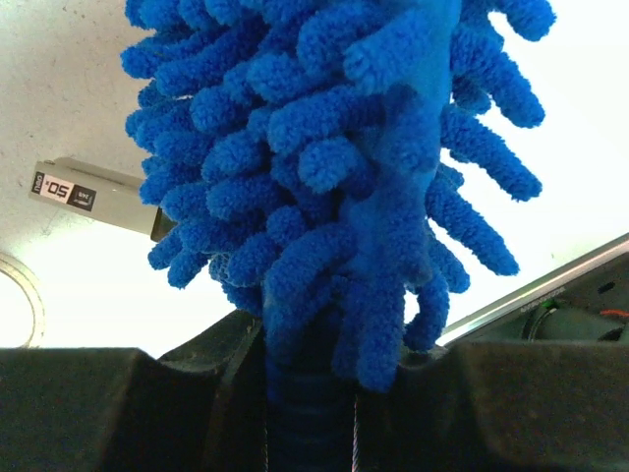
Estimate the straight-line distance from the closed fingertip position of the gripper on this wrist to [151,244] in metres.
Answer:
0.173

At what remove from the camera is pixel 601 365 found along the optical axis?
34mm

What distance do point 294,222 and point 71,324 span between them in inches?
10.75

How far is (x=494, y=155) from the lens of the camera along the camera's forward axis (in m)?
0.075

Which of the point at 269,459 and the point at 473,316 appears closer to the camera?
the point at 269,459

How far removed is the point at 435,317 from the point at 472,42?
5.6 centimetres

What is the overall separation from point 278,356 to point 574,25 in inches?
14.05

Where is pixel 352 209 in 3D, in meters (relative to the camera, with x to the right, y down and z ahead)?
(0.007, -0.005, 0.076)

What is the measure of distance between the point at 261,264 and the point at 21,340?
286mm

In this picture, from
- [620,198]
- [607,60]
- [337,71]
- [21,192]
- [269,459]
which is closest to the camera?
[337,71]

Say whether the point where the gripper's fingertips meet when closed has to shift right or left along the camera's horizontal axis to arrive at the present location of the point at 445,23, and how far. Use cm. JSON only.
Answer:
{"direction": "right", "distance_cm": 2.5}

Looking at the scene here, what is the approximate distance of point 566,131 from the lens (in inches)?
12.29

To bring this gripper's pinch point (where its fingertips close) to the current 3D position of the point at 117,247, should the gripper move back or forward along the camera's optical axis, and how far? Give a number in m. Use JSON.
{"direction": "forward", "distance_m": 0.125}

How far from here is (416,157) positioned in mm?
68

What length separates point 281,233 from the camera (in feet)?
0.257

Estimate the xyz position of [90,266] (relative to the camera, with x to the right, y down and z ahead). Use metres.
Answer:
(-0.160, 0.022, 0.274)

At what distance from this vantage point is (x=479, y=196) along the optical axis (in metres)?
0.310

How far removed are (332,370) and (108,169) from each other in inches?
9.69

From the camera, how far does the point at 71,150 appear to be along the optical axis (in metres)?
0.260

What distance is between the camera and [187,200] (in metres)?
0.083

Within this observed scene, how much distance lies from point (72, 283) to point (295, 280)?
262mm

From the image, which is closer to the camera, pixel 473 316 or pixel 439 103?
pixel 439 103

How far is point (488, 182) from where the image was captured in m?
0.309

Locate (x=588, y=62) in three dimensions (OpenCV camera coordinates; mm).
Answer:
(219, -139, 306)

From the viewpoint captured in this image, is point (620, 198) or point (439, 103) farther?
point (620, 198)

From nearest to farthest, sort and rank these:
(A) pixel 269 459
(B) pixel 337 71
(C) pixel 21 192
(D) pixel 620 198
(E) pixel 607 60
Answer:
(B) pixel 337 71
(A) pixel 269 459
(C) pixel 21 192
(E) pixel 607 60
(D) pixel 620 198

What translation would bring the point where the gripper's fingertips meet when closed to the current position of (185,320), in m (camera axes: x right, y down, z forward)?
(-0.096, 0.046, 0.140)
